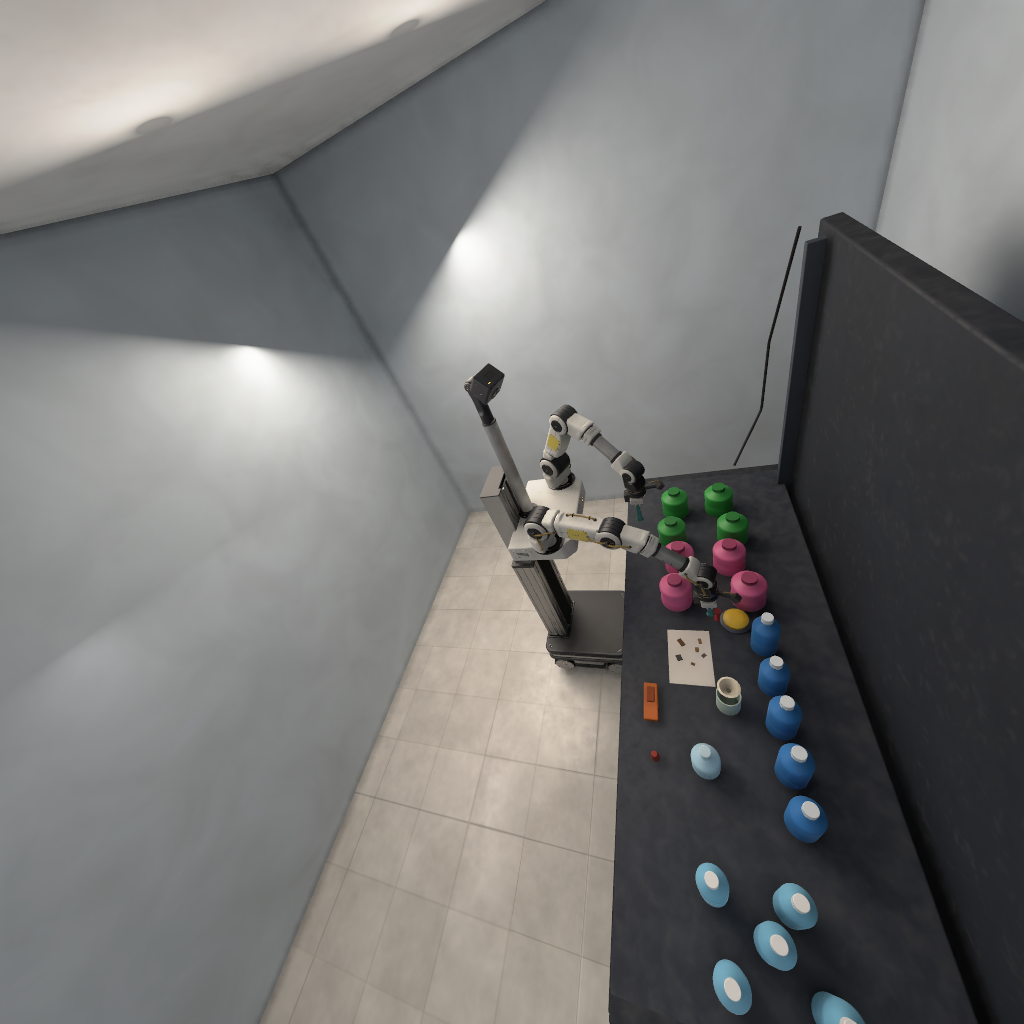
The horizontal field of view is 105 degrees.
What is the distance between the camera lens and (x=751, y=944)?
893mm

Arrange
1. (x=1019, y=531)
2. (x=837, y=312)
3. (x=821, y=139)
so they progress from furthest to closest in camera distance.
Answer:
1. (x=821, y=139)
2. (x=837, y=312)
3. (x=1019, y=531)

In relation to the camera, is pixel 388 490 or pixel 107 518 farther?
pixel 388 490

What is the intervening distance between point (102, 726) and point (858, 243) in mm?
2689

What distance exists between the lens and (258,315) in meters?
1.95

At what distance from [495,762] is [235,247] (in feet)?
9.50

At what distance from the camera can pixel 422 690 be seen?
256.1 centimetres

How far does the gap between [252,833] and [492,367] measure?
221.8cm

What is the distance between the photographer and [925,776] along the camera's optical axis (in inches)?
35.58

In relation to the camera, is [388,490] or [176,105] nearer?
[176,105]

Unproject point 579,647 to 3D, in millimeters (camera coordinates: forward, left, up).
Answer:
(2134, -368, -738)

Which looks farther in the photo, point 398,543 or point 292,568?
point 398,543

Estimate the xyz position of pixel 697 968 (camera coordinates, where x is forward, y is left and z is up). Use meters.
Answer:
(0.895, -0.424, -1.043)

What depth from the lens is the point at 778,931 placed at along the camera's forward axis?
0.79 meters

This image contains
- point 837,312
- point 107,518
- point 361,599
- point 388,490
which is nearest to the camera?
point 837,312

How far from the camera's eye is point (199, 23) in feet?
2.37

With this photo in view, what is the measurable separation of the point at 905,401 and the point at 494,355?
2103 mm

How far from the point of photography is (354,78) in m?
1.33

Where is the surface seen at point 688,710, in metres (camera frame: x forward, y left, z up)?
(1.261, -0.568, -0.639)

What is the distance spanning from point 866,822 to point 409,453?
9.368ft

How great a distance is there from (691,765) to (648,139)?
2409 mm

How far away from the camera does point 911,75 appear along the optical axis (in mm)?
1407

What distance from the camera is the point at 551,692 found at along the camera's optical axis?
89.10 inches
